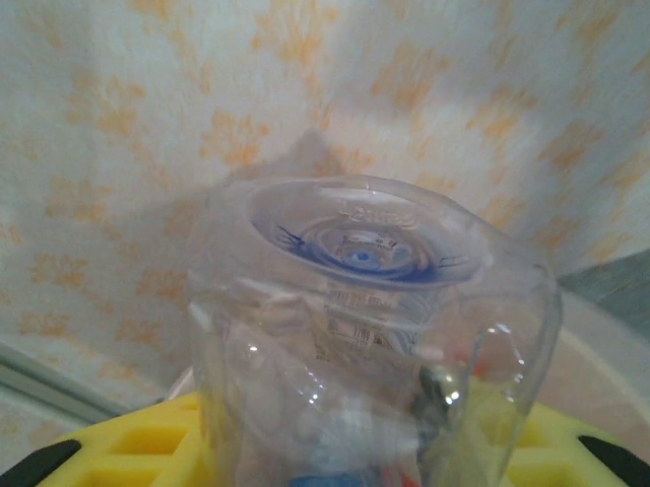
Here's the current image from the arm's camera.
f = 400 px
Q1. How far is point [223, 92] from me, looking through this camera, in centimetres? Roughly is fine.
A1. Approx. 29 cm.

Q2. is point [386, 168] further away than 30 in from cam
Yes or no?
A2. No.

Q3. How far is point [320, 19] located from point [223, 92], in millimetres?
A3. Approx. 83 mm.

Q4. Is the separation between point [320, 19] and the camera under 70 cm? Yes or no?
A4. Yes.

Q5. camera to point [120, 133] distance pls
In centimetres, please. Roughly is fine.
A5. Approx. 29 cm.

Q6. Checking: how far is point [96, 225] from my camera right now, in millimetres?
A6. Approx. 351 mm.

